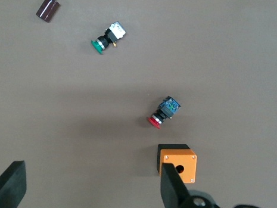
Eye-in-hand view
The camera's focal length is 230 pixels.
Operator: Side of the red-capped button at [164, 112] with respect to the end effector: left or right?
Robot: Pretty sure it's right.
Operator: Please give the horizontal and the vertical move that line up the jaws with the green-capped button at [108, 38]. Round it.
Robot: Shift it 1 cm right and 12 cm up.
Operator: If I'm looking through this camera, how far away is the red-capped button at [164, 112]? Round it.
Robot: I'd estimate 55 cm.
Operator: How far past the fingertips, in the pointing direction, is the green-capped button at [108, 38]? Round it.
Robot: About 37 cm, forward only.
